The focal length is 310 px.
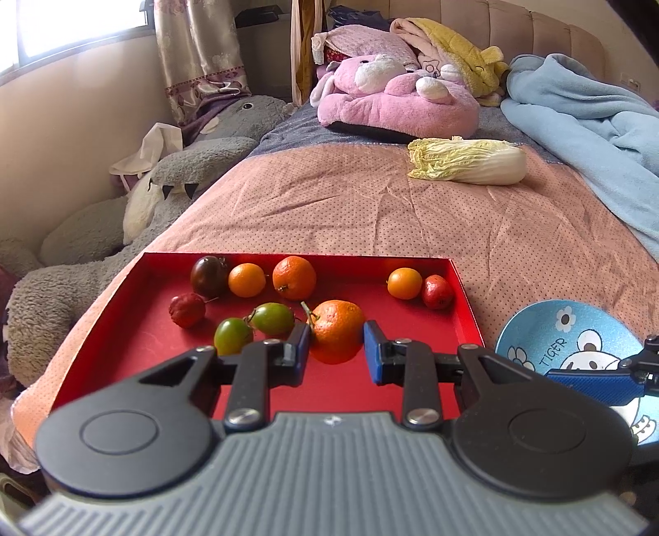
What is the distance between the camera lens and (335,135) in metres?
0.637

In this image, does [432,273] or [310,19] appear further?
[310,19]

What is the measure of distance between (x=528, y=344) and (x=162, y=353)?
33.6 cm

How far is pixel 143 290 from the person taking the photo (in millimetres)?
286

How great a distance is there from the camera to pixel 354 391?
215mm

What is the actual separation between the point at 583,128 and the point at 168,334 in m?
0.816

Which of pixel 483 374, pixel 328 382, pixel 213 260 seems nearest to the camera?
pixel 483 374

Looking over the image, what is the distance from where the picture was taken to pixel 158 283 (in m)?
0.296

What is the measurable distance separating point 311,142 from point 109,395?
626mm

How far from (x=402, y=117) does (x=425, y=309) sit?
1.349 ft

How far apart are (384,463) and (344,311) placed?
11.6 cm

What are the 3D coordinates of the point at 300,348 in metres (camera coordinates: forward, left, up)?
(0.117, 0.013, -0.037)

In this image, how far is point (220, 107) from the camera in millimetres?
1167

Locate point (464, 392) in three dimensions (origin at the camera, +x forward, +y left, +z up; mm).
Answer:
(81, -40, -42)

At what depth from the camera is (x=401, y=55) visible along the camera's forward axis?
40.17 inches

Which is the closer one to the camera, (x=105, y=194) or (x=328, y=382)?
(x=328, y=382)

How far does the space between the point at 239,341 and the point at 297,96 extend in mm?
1345

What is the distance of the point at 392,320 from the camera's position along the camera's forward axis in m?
0.268

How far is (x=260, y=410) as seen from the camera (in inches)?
2.38

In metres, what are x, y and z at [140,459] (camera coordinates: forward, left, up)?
(0.039, 0.036, -0.038)

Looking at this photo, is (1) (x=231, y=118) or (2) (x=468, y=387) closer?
(2) (x=468, y=387)

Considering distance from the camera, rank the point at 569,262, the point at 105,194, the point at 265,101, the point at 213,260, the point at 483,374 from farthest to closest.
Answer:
the point at 265,101 → the point at 105,194 → the point at 569,262 → the point at 213,260 → the point at 483,374

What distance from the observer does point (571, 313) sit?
24.3cm
